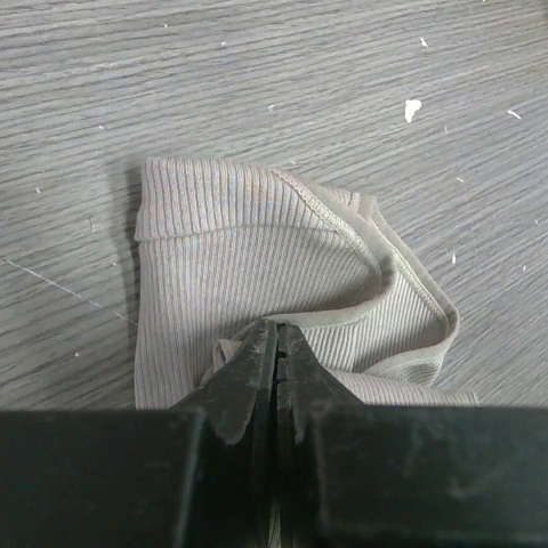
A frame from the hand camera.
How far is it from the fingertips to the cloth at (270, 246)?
2.7 cm

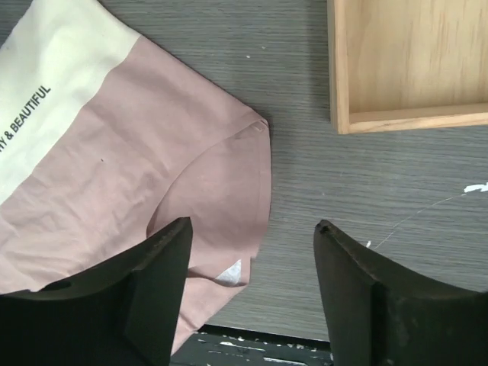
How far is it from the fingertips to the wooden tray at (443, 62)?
16.5 cm

